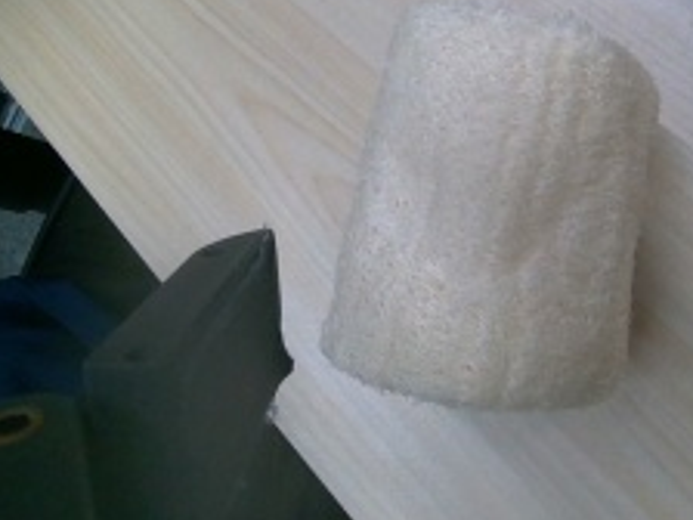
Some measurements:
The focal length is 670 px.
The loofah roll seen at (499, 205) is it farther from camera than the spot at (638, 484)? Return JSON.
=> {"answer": false}
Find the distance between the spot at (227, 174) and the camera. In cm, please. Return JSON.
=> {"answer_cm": 23.7}
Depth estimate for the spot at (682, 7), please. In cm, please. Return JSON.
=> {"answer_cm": 15.4}
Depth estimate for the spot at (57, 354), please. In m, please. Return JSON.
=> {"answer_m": 0.346}
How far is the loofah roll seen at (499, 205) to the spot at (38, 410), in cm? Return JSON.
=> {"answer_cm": 8.1}
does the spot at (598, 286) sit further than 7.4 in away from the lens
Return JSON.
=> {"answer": false}
